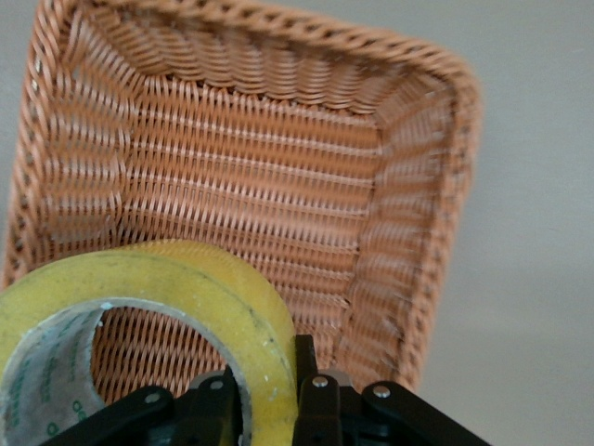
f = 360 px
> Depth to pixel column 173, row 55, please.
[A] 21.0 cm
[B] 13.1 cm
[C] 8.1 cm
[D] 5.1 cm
A
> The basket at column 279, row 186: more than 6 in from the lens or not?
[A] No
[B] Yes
B
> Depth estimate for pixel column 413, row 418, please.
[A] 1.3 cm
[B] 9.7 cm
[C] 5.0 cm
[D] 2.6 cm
B
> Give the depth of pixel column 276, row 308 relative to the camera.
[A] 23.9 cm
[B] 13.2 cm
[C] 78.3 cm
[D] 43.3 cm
B
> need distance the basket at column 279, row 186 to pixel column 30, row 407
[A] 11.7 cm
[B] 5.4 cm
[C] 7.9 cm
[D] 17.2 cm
D
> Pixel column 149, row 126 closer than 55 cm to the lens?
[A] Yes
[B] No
A
